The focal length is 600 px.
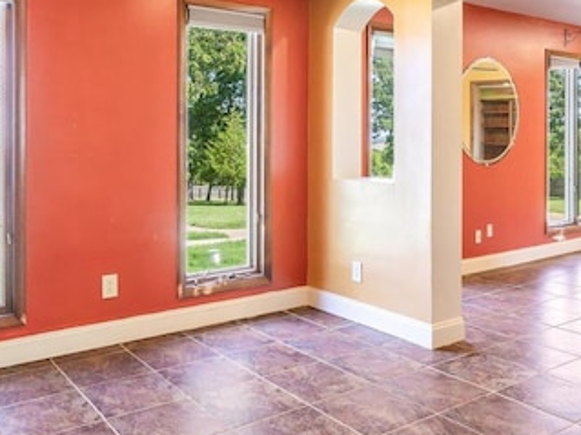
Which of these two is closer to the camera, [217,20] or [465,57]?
[217,20]

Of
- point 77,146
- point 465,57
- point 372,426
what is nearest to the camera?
point 372,426

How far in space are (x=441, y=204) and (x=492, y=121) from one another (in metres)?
2.54

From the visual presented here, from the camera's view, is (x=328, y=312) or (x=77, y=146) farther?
(x=328, y=312)

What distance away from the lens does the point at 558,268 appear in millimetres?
5851

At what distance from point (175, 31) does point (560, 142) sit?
460 cm

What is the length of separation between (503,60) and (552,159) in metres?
1.32

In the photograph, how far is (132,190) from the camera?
12.0 feet

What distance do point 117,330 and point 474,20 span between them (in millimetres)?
4081

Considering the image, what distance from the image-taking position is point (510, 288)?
5.10 m

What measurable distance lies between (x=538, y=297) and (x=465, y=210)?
106 centimetres

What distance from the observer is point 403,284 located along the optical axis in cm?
383

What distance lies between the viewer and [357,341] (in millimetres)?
3794

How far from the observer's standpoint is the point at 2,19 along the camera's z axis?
3.23 metres

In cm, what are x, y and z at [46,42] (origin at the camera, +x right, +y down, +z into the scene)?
(-136, -98, 326)

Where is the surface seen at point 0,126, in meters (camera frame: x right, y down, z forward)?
(-1.61, -0.51, 3.30)

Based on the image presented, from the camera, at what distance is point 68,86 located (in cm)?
336

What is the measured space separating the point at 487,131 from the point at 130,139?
3577 mm

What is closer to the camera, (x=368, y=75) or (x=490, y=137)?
(x=368, y=75)

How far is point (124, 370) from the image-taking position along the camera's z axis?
3307 mm

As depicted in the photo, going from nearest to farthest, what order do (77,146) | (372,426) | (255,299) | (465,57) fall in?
(372,426)
(77,146)
(255,299)
(465,57)

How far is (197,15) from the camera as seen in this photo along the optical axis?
3838 mm

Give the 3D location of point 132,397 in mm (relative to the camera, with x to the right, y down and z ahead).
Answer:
(-753, 843, 2970)
